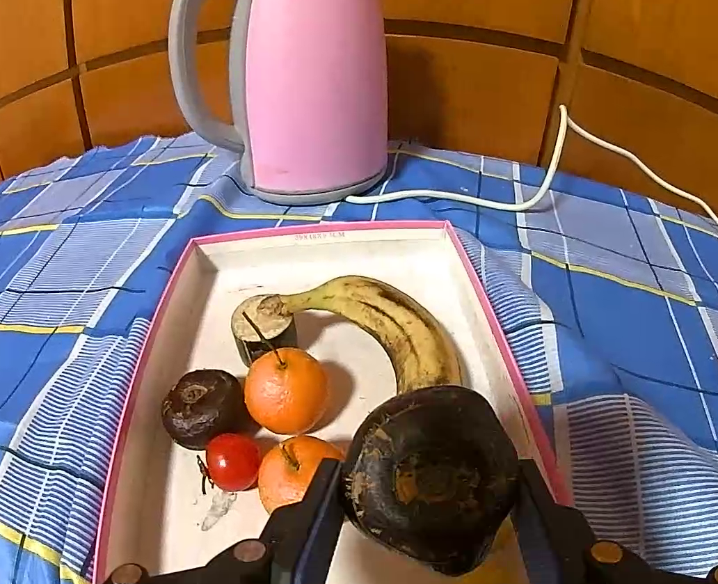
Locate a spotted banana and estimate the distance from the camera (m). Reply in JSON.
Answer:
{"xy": [391, 328], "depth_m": 0.217}

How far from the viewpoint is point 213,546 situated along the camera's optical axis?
15.1 centimetres

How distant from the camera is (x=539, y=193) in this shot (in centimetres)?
35.2

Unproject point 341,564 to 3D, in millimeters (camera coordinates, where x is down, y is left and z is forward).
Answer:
(107, 10, 145)

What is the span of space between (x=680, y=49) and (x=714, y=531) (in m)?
0.505

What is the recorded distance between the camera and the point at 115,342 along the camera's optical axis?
0.838 feet

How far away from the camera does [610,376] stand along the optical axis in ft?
0.622

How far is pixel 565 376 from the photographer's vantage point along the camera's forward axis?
203 mm

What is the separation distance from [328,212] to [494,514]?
30.7 cm

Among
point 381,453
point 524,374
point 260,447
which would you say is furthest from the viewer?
point 524,374

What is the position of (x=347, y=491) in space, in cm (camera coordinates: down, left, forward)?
(4.9, 0.4, 9.9)

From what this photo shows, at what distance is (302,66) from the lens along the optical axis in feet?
0.999

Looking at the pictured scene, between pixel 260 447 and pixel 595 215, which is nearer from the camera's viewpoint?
pixel 260 447

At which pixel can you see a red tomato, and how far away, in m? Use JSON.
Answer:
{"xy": [232, 459], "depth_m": 0.163}

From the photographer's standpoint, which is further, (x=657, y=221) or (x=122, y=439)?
(x=657, y=221)

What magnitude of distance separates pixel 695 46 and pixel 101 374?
65.0cm

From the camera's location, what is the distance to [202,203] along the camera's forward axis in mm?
360

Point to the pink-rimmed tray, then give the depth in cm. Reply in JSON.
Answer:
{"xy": [149, 359], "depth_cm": 20.8}

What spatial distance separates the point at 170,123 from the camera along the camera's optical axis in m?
0.589

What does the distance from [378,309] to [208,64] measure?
50.5 centimetres

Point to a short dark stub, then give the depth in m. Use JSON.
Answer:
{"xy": [264, 328], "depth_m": 0.217}
